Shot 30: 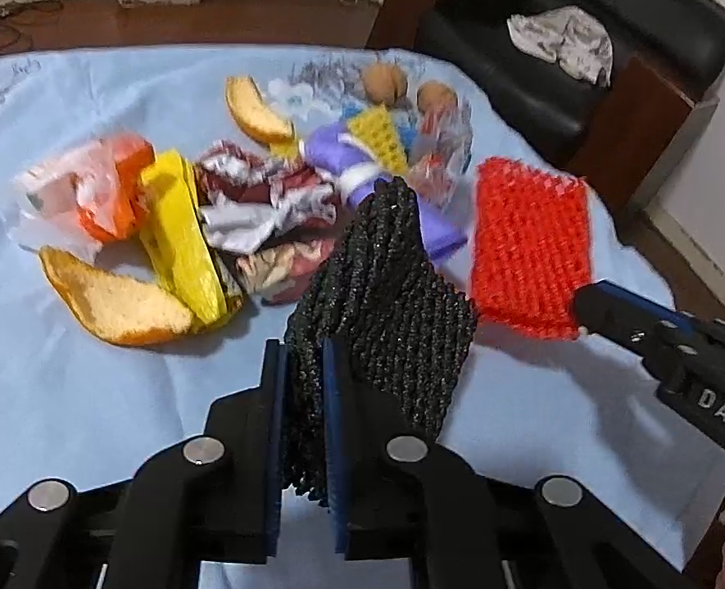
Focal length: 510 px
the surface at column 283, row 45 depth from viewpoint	1561mm
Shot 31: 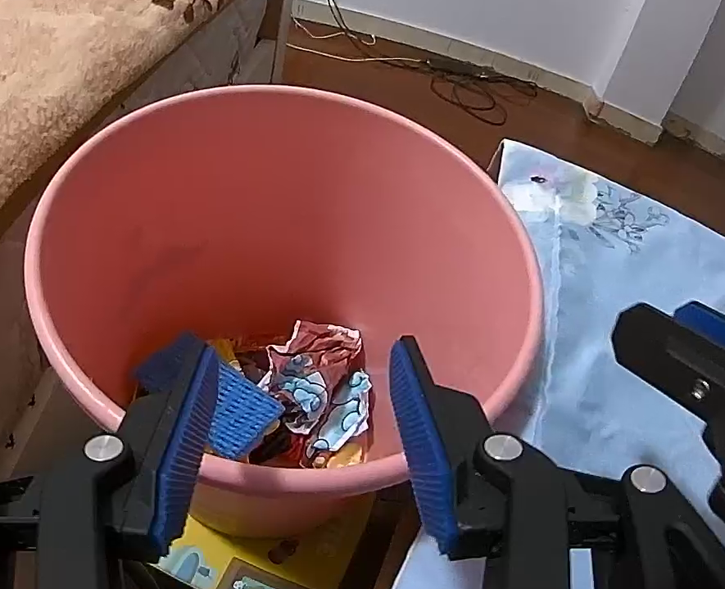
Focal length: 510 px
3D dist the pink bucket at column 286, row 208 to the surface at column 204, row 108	90mm
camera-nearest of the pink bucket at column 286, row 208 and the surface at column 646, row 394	the surface at column 646, row 394
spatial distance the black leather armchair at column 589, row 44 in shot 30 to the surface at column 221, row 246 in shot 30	1460mm
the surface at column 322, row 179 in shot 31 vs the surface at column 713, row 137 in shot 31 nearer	the surface at column 322, row 179 in shot 31
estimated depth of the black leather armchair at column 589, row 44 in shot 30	1253mm
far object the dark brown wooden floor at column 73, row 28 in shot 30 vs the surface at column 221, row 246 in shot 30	the dark brown wooden floor at column 73, row 28 in shot 30
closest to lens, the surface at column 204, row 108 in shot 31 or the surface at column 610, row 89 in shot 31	the surface at column 204, row 108 in shot 31
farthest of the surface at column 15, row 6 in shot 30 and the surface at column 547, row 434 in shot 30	the surface at column 15, row 6 in shot 30
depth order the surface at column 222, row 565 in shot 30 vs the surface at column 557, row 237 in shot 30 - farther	the surface at column 557, row 237 in shot 30
